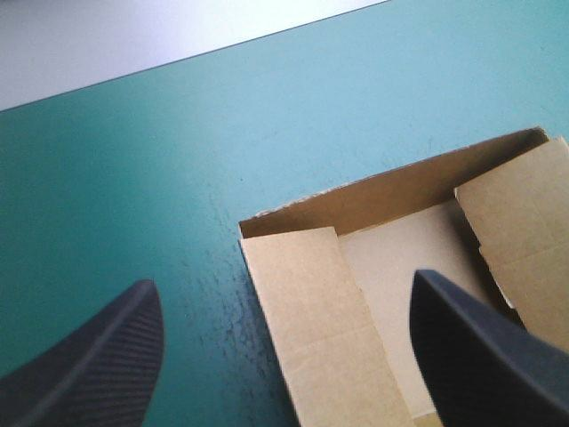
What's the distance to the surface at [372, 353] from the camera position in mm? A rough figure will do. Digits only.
346

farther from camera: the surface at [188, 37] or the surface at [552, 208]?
surface at [188, 37]

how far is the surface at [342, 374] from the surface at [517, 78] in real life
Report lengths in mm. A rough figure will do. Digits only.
413

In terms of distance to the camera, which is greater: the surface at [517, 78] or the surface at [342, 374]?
surface at [517, 78]

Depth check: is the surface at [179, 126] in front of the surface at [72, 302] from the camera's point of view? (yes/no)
no

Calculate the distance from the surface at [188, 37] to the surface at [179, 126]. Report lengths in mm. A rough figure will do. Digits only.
135

